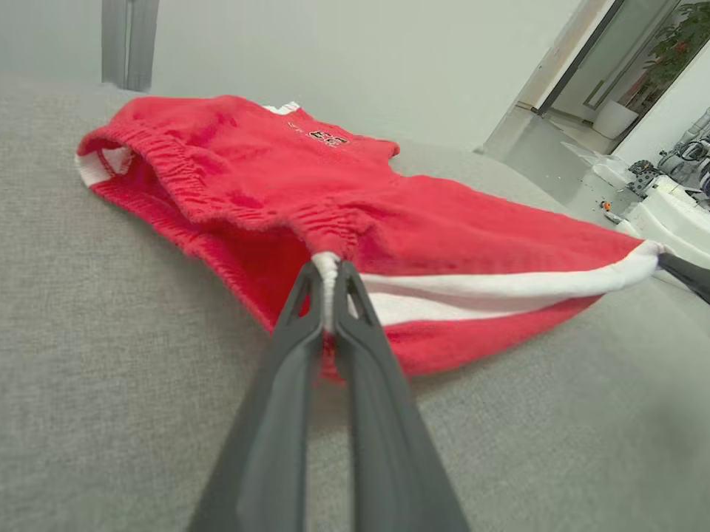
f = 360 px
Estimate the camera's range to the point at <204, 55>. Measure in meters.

0.569 meters.

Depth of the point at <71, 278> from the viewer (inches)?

5.7 inches.

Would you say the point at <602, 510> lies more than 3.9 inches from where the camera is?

Yes.

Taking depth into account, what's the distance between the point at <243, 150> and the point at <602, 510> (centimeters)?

29.2 centimeters.

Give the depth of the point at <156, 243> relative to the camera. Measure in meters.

0.177 meters.

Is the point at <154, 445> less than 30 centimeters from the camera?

Yes.

